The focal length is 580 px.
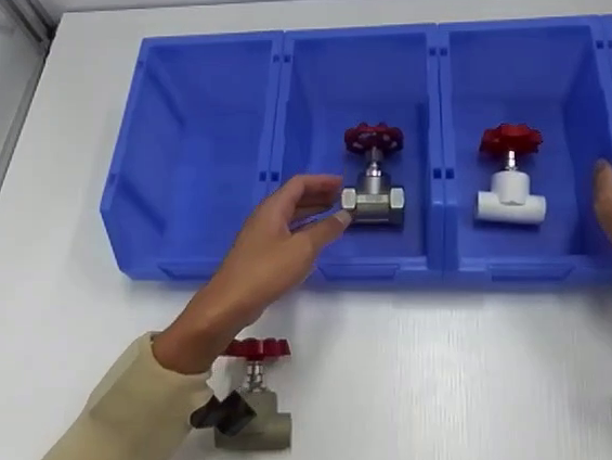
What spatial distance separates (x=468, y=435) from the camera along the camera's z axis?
0.489 meters

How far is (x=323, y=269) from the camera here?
54.0 cm

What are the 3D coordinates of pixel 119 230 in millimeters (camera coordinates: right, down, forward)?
(-173, 0, 545)

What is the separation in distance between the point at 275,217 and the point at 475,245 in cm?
23.8

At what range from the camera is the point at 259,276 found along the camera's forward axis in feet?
1.293

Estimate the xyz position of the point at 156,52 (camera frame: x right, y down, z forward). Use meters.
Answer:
(-0.155, -0.185, 0.607)

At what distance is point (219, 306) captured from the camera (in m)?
0.393

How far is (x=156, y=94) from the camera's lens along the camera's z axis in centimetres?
61.3

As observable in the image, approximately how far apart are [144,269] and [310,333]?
171 mm

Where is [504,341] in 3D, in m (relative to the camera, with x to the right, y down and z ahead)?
(0.182, 0.102, 0.519)

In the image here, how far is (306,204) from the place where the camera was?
0.499 meters

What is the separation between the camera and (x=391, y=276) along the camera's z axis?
0.527 metres

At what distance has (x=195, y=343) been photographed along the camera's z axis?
0.393 m

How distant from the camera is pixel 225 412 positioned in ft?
1.402
